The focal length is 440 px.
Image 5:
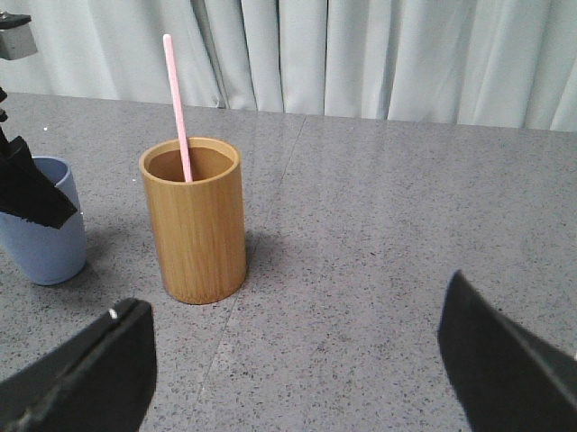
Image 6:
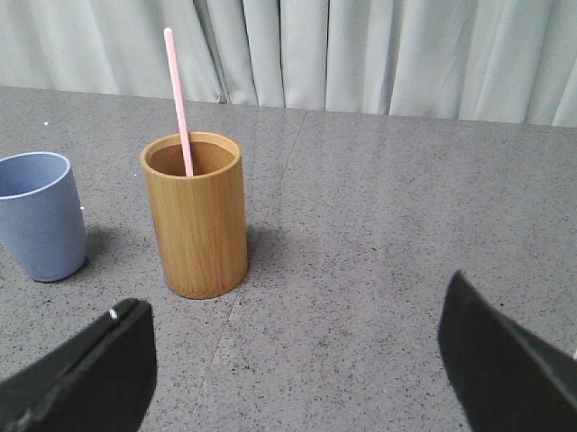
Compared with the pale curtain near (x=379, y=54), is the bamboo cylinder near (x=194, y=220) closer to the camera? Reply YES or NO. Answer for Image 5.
YES
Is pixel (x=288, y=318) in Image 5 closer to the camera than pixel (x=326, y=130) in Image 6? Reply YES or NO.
YES
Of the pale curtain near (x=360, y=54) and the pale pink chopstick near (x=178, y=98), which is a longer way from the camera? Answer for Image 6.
pale curtain
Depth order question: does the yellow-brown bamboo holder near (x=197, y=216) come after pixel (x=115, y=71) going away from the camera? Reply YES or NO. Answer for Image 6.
NO
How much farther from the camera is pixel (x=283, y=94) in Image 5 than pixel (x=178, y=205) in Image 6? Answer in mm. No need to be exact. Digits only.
429
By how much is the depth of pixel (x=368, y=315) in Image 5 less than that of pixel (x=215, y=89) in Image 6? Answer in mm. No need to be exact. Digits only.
389
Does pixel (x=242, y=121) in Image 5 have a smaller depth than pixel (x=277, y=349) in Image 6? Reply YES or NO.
NO
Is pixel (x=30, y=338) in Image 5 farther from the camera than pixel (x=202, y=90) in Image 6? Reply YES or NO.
NO
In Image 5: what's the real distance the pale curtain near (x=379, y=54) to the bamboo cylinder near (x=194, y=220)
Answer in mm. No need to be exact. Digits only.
495
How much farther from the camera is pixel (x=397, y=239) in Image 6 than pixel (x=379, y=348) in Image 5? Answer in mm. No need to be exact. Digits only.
112
